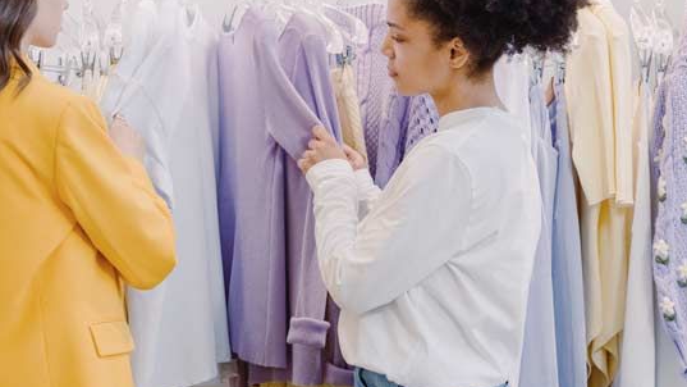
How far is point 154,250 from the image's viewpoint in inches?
72.2

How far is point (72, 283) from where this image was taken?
182 centimetres

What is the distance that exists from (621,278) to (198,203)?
0.87 metres

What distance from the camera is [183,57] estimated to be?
225cm

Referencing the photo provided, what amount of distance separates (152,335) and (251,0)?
883 mm

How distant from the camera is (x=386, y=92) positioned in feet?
7.52

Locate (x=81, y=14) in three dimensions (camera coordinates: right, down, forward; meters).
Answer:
(-0.60, -0.41, 2.61)

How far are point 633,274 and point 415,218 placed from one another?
2.89 ft

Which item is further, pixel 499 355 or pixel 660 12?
pixel 660 12

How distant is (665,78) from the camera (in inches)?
92.3

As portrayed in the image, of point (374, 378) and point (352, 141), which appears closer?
point (374, 378)

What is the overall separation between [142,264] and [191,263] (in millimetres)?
423

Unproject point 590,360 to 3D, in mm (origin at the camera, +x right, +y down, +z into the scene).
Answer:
(515, 348, 2424)

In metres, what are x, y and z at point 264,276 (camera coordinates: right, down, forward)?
(-0.16, 0.16, 2.29)

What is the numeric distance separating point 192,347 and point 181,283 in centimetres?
13

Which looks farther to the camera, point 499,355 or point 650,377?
point 650,377

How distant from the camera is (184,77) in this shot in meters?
2.26

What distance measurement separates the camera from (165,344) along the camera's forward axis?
2235 millimetres

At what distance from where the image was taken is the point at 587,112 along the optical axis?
7.55ft

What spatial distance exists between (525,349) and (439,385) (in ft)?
2.05

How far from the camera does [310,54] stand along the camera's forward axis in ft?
7.19
